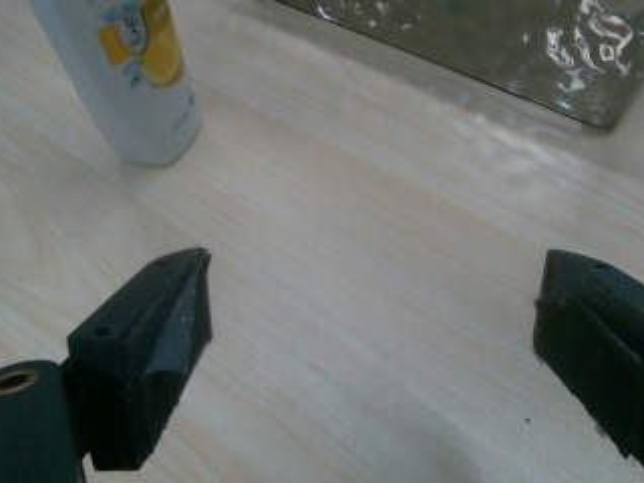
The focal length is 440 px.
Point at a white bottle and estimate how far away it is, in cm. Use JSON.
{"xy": [113, 35], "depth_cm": 15.5}
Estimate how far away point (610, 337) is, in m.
0.075
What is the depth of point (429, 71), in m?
0.255
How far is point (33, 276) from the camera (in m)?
0.172
